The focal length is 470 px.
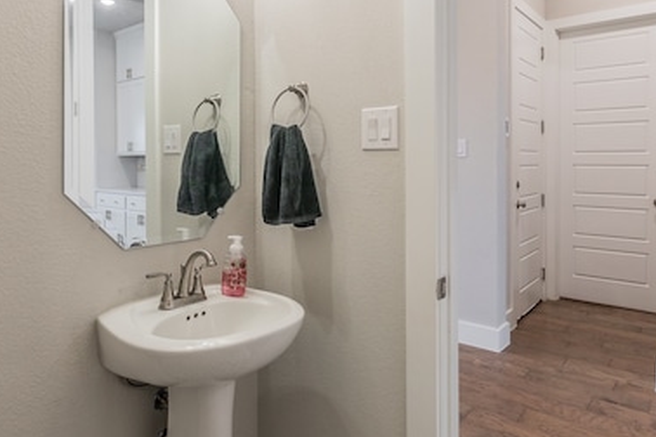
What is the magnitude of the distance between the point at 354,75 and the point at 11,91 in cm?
84

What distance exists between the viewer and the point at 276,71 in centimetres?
147

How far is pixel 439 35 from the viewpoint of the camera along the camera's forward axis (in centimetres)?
113

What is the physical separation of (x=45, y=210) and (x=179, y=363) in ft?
1.57

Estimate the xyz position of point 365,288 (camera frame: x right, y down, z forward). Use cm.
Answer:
(10, 19, 134)

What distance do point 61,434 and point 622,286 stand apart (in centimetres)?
383

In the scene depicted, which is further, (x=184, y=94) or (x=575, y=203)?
(x=575, y=203)

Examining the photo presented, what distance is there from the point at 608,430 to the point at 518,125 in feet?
5.97

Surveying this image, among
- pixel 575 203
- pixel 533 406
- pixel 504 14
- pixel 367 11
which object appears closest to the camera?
pixel 367 11

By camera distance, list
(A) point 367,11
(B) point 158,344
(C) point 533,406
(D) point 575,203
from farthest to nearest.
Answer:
(D) point 575,203 > (C) point 533,406 > (A) point 367,11 > (B) point 158,344

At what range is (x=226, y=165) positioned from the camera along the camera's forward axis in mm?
1477

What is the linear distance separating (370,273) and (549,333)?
2364mm

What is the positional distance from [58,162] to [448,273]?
1.00m

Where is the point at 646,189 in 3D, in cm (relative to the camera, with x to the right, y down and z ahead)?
(231, -23, 352)

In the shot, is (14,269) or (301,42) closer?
(14,269)

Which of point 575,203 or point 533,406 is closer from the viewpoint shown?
point 533,406

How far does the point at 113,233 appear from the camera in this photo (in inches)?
47.9

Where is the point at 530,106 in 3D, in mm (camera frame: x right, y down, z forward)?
(1433, -810, 3347)

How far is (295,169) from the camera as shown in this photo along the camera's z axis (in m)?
1.34

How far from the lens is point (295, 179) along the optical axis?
134 centimetres

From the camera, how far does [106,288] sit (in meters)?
1.22

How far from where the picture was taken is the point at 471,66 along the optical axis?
2839 mm

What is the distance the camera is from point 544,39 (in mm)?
3551
